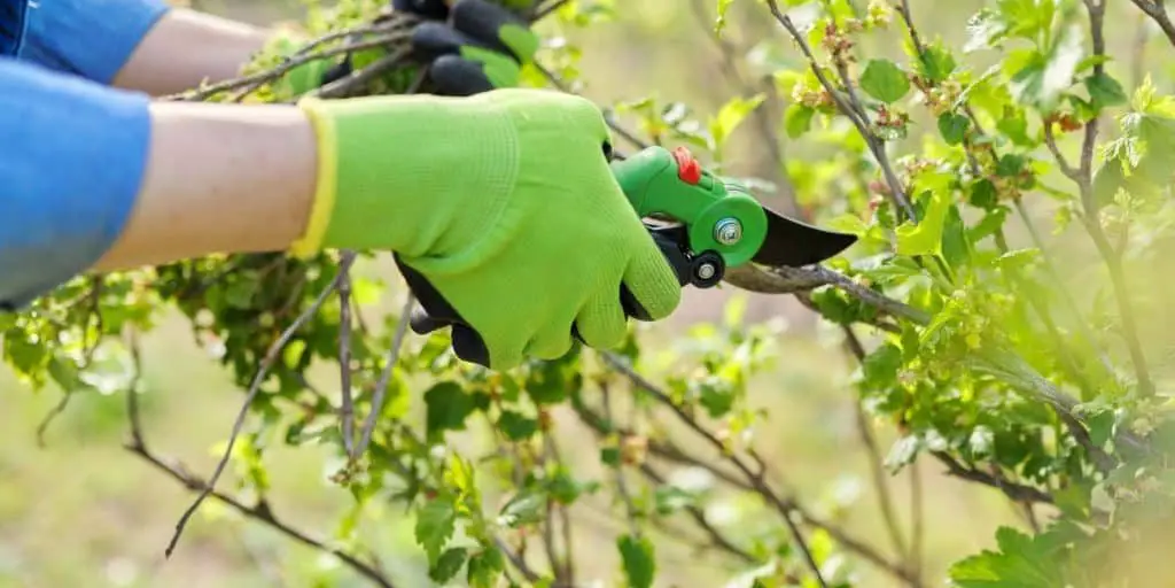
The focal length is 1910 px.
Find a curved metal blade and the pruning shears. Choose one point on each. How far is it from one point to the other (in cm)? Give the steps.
Curved metal blade: at (798, 242), depth ≈ 89.2 cm
Pruning shears: at (714, 218), depth ≈ 87.1 cm
Difference across the image ≈ 4.2 cm
Depth difference = 89.2 − 87.1 = 2.1 cm
Distance = √(difference across the image² + depth difference²) = √(4.2² + 2.1²) = 4.7 cm
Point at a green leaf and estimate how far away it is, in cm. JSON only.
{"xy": [1047, 71], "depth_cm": 76.9}
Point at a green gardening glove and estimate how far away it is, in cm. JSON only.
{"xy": [491, 215], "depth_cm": 81.3}
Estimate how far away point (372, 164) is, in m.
0.786
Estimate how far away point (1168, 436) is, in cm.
80.7
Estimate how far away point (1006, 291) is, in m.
0.904
